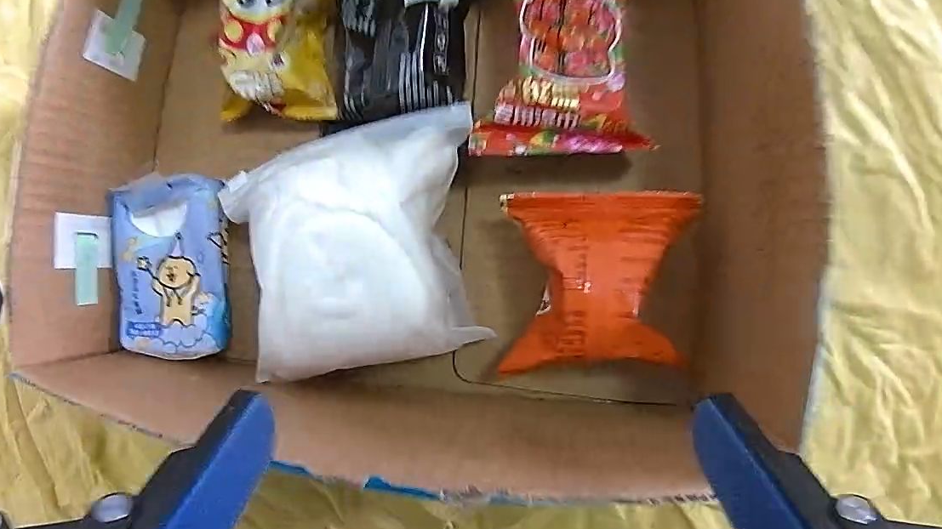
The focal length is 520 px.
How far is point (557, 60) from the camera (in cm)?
20.9
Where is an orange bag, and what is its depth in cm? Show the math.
Pixel: (596, 284)
Endpoints: (598, 193), (598, 363)
Size in the image = 363 − 193 = 170 px
Actual size ≈ 6.9 cm
Depth = focal length × actual size / size in the image = 520 × 6.9 / 170 = 21.1 cm
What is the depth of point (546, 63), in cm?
20.9
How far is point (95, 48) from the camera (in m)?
0.199
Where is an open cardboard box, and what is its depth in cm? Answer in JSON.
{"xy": [767, 146], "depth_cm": 16.6}
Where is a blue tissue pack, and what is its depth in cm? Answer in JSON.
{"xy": [172, 280], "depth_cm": 21.7}
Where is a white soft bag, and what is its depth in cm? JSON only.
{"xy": [350, 257], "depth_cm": 18.5}
